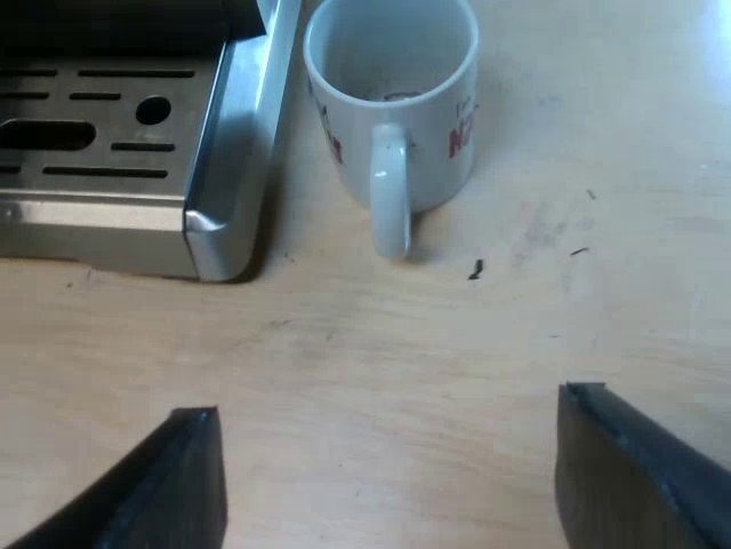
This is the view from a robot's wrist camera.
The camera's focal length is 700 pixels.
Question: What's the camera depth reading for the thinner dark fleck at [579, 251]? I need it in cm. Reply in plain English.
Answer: Measured from the camera, the thinner dark fleck at [579, 251] is 37.5 centimetres away.

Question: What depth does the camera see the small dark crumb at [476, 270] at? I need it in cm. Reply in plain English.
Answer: The scene depth at the small dark crumb at [476, 270] is 37.5 centimetres.

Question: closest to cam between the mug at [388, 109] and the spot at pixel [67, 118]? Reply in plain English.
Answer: From the camera's viewpoint, the closer of the mug at [388, 109] and the spot at pixel [67, 118] is the mug at [388, 109].

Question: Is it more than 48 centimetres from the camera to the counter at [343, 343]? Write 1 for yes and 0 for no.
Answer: 0

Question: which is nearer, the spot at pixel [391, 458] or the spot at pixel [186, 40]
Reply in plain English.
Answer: For the spot at pixel [391, 458] versus the spot at pixel [186, 40], closer to the camera is the spot at pixel [391, 458].

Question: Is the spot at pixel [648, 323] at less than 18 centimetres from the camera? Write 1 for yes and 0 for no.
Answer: 0

